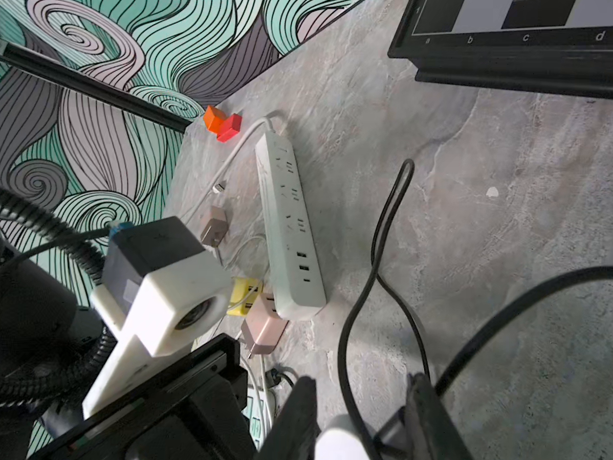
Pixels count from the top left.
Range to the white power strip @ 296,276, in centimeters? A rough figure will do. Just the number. 32
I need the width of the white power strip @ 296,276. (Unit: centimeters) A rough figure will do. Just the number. 5
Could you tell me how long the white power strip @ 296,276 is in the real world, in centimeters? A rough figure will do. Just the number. 22
